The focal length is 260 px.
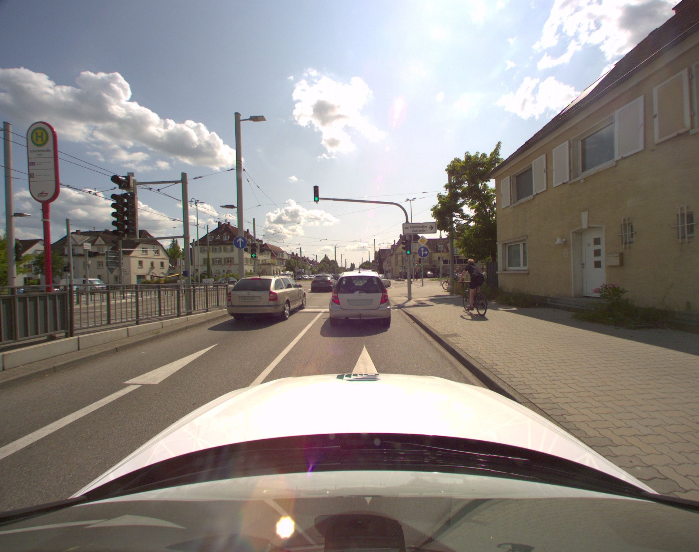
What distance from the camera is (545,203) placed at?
9.70 meters

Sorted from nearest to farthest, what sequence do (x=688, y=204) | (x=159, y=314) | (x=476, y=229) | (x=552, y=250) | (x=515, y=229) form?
(x=688, y=204) < (x=159, y=314) < (x=552, y=250) < (x=515, y=229) < (x=476, y=229)

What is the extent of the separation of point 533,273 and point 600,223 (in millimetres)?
3230

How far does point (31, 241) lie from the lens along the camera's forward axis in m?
63.6

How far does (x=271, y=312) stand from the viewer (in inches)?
292

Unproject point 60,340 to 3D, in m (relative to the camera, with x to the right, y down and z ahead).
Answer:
(-5.12, 1.14, 4.55)

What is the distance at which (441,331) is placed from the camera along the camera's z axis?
6.05 metres

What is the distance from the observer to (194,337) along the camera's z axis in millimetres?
6336

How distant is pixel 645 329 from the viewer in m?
5.33

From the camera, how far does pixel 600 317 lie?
20.8 feet

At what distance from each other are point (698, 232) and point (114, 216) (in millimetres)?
14863

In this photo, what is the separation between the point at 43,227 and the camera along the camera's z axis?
458cm

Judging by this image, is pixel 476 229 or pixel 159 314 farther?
pixel 476 229

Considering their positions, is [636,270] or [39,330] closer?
[39,330]

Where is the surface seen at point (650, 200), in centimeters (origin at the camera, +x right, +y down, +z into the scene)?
(722, -177, 637)

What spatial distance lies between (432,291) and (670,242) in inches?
481

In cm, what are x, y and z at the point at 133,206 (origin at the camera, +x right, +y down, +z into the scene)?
(-679, -207, 803)

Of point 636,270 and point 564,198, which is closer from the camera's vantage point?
point 636,270

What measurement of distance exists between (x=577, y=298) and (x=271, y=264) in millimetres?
75507

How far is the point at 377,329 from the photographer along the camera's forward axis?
6883mm

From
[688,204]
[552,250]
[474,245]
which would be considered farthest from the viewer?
[474,245]

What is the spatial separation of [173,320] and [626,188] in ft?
41.7

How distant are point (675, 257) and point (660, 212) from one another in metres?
1.10
